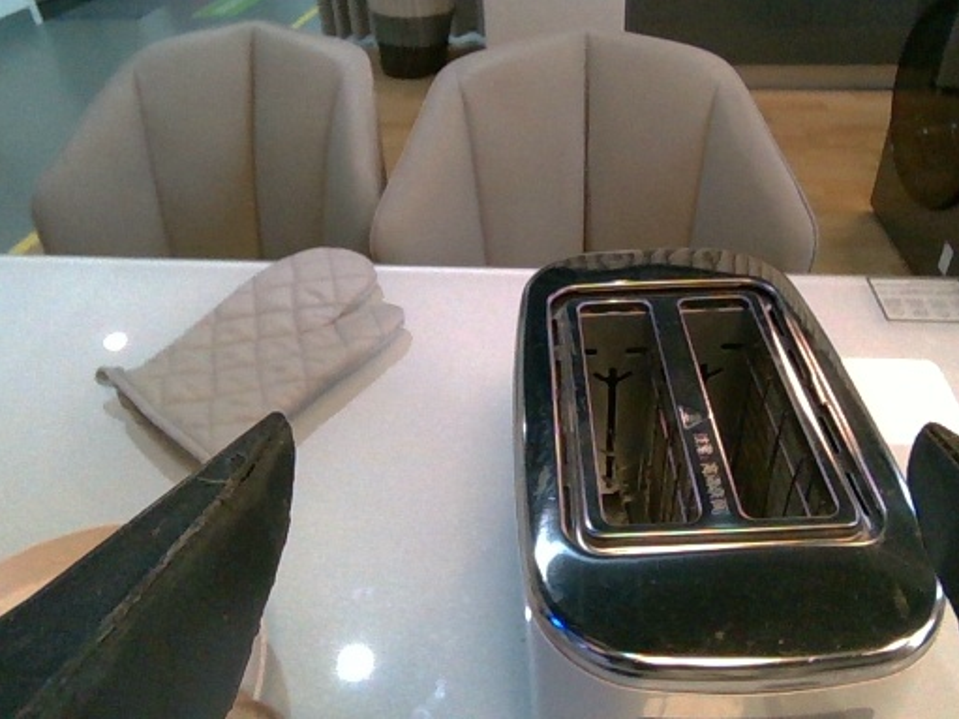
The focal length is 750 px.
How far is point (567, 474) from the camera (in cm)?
29.4
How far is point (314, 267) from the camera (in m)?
0.719
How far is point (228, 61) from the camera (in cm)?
95.5
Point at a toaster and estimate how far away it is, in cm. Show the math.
Position in the image: (717, 440)
Opposite edges: (516, 494), (889, 453)
Span in the image = √((889 − 516)² + (494 − 453)²) = 375 px
True span ≈ 15.2 cm
Distance from the camera = focal length × true span ÷ span in the image = 750 × 15.2 ÷ 375 = 30.4 cm
